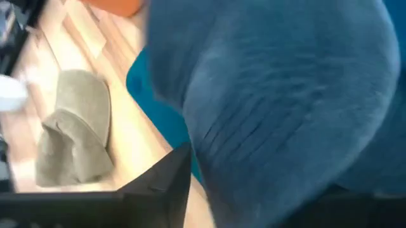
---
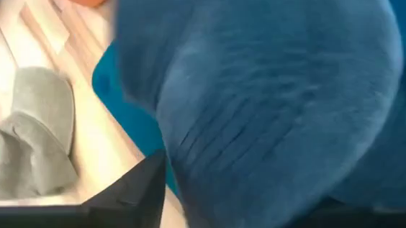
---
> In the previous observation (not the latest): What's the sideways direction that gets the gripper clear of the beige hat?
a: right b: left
a
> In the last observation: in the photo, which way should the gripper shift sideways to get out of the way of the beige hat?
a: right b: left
a
